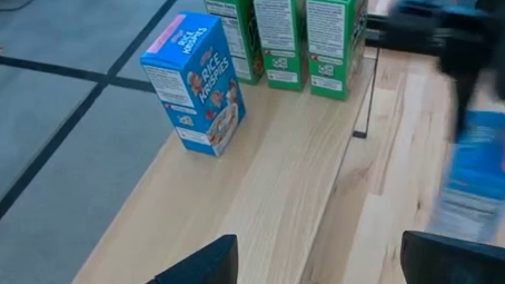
Distance, the blue cereal box at pixel (186, 61) to the green cereal box at pixel (235, 11), in inches? Just the number.
4.2
Exceeds 2 inches in width: the blue cereal box at pixel (186, 61)? Return a boolean.
True
The length of the blue cereal box at pixel (186, 61) is what, in inches? Just the number.
4.9
So which is further, the green cereal box at pixel (235, 11) or the blue cereal box at pixel (186, 61)?
green cereal box
